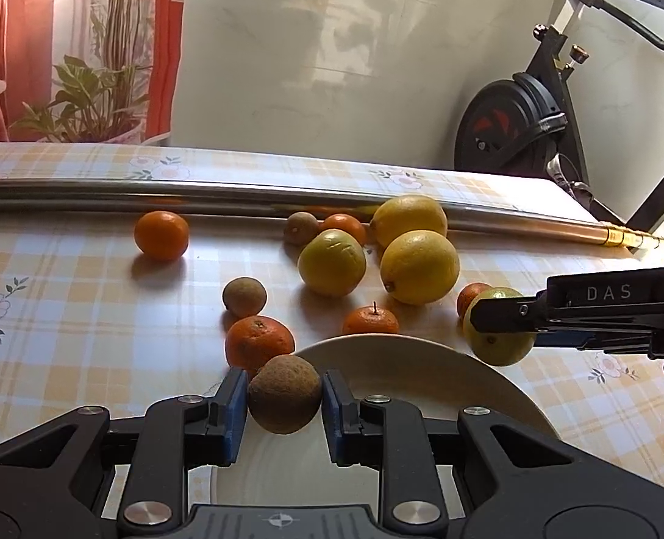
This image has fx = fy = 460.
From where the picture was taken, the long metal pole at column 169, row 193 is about 14 inches away.
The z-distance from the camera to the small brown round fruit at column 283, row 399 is 5 inches.
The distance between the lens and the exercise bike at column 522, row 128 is 48 inches.
